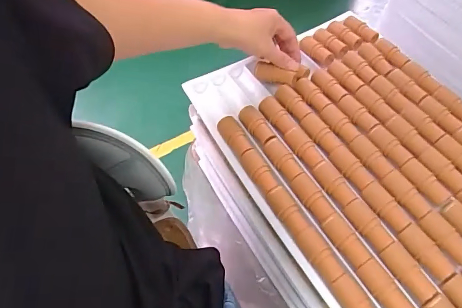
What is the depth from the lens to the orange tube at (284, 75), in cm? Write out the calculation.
Edge pixels: (254, 70), (308, 76)
Actual size parallel to the image plane: about 7.6 cm
Apparent size = sqrt((308 - 254)^2 + (76 - 70)^2) = 54 px
Focal length: about 370 px
Depth = focal length * actual size / apparent size = 370 * 7.6 / 54 = 52.1 cm
